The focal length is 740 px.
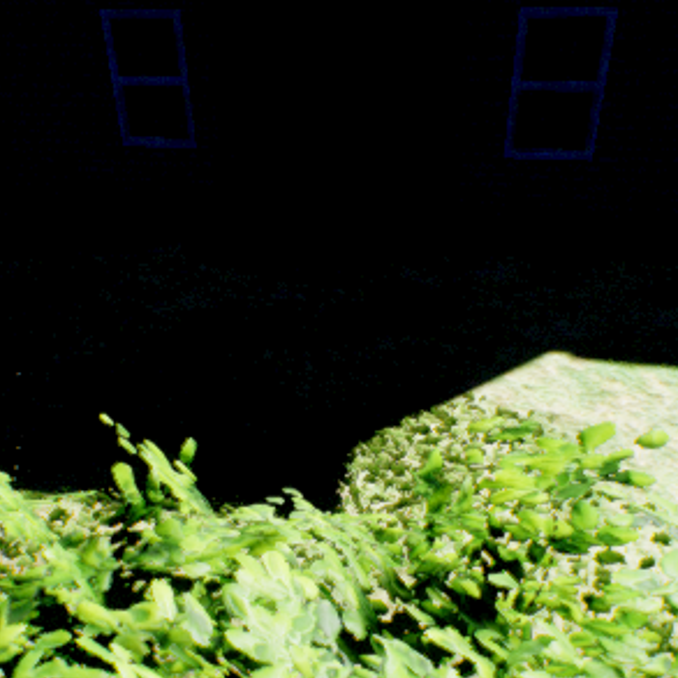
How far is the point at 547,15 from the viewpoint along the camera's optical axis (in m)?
8.79

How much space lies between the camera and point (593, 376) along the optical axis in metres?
6.81

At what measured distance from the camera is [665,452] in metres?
5.75

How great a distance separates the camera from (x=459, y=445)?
5876mm

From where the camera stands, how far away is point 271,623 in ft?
5.07

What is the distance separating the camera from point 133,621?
155 centimetres

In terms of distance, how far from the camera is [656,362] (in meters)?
7.01

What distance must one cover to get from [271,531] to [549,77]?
842cm

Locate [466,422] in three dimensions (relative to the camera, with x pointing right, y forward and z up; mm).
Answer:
(1065, 6169, -752)

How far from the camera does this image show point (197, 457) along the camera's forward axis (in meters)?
5.66

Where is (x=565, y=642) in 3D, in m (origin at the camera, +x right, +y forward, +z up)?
(0.53, 1.66, -0.72)

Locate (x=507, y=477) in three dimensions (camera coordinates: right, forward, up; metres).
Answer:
(0.44, 1.91, -0.38)

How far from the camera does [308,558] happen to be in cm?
466
